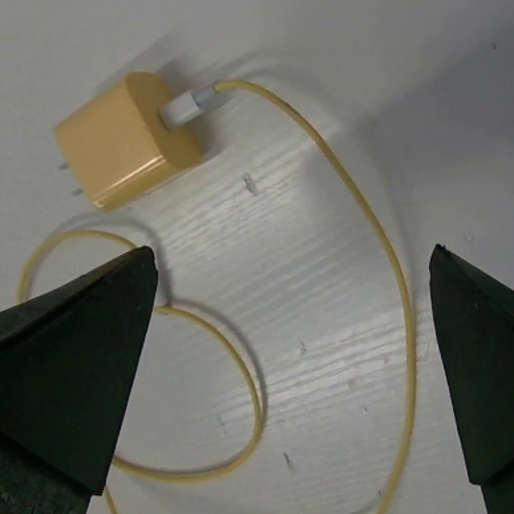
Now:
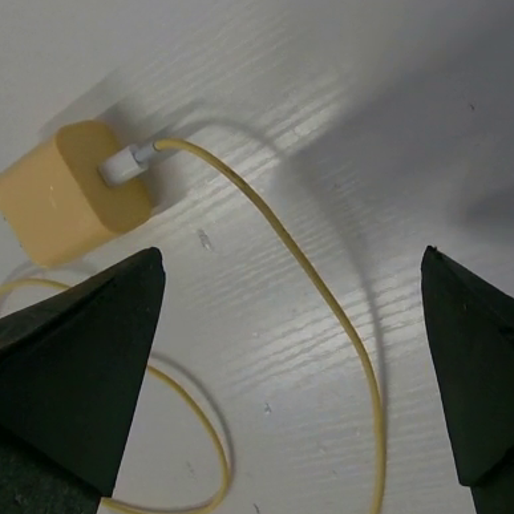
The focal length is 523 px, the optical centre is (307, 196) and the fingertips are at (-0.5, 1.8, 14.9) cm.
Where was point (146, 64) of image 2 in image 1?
[205, 21]
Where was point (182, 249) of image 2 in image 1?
[227, 193]
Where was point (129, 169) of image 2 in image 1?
[188, 112]
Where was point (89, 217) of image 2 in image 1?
[152, 152]
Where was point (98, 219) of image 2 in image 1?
[161, 154]
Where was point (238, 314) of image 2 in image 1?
[280, 258]
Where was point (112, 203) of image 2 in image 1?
[169, 144]
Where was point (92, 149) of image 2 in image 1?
[153, 95]
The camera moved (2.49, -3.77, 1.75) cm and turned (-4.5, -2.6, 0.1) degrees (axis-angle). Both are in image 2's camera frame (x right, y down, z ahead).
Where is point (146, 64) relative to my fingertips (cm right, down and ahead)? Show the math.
Match in image 1: (205, 21)
Lens distortion: small
Corrected for the turn = (205, 21) rotated by (4.5, 2.6, -0.1) degrees = (226, -24)
Disparity in y = -24 − 64 = -88 px
Pixels from centre = -24 − 196 = -220 px
Depth = (focal length × move down − pixels from centre × move ahead) / disparity = (523 × (-3.77) − (-220) × 1.75) / (-88) = (-1971.71 − (-385)) / (-88) = -1586.71 / (-88) = 18.0 cm
Right of the camera = (x − centre x) × depth / focal length = (146 − 307) × 18.0 / 523 = -5.5 cm
Down from the camera = (y − centre y) × depth / focal length = (64 − 196) × 18.0 / 523 = -4.5 cm
From the fingertips = (right, down, depth) − fingertips = (-5.5, -4.5, 18.0) − (-0.5, 1.8, 14.9) = (-5.0, -6.3, 3.1) cm
If I closed now, would that point be between the fingertips? no
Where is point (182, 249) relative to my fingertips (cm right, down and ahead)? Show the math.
Match in image 1: (227, 193)
Lens distortion: small
Corrected for the turn = (227, 193) rotated by (4.5, 2.6, -0.1) degrees = (251, 152)
Disparity in y = 152 − 249 = -97 px
Pixels from centre = 152 − 196 = -44 px
Depth = (focal length × move down − pixels from centre × move ahead) / disparity = (523 × (-3.77) − (-44) × 1.75) / (-97) = (-1971.71 − (-77)) / (-97) = -1894.71 / (-97) = 19.5 cm
Right of the camera = (x − centre x) × depth / focal length = (182 − 307) × 19.5 / 523 = -4.7 cm
Down from the camera = (y − centre y) × depth / focal length = (249 − 196) × 19.5 / 523 = 2.0 cm
From the fingertips = (right, down, depth) − fingertips = (-4.7, 2.0, 19.5) − (-0.5, 1.8, 14.9) = (-4.2, 0.2, 4.6) cm
If I closed now, would that point be between the fingertips? no
